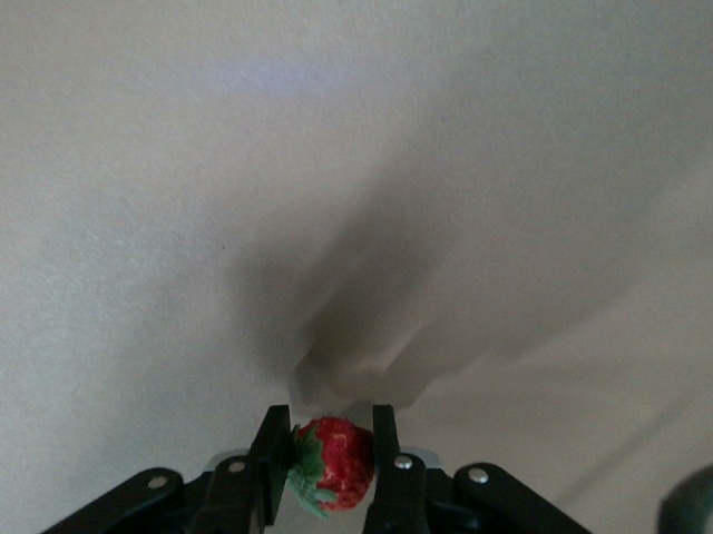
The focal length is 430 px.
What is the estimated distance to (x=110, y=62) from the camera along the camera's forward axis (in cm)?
12.2

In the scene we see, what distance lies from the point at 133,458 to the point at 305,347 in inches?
3.39

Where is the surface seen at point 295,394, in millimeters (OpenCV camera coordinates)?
(-25, 49, 166)

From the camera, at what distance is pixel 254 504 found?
0.323 feet

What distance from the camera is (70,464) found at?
0.17m

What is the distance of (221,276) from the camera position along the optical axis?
14.7 cm

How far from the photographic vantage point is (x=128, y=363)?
156mm

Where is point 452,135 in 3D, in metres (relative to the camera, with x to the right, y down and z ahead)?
(0.029, -0.042, 0.136)

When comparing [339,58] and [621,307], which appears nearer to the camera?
[339,58]

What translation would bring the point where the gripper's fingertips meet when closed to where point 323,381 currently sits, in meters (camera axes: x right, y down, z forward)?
(-0.003, -0.017, 0.001)

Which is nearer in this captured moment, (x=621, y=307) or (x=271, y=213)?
(x=271, y=213)

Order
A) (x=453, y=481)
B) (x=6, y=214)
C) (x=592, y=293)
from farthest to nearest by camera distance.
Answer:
(x=592, y=293) > (x=6, y=214) > (x=453, y=481)

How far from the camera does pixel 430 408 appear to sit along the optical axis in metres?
0.17

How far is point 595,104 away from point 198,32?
0.12 metres

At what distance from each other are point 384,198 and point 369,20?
0.05 meters

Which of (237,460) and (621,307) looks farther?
(621,307)

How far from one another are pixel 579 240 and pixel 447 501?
9.9 centimetres

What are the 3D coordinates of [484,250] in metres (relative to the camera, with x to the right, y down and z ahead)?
(0.044, -0.006, 0.150)

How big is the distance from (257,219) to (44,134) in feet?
0.22

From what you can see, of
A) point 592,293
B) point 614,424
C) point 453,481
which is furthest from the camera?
point 614,424

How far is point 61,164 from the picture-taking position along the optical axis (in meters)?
0.13

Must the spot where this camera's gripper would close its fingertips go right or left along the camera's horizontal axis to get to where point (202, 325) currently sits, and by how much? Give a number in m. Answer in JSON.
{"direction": "left", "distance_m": 0.045}

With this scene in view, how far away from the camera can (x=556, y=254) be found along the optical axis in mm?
153

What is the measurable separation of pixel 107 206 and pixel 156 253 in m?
0.02

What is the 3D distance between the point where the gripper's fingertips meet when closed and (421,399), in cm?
3.7

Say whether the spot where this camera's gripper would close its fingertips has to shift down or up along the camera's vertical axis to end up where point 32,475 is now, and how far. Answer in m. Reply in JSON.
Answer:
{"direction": "down", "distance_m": 0.023}

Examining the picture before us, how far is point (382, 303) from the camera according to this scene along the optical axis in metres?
0.15
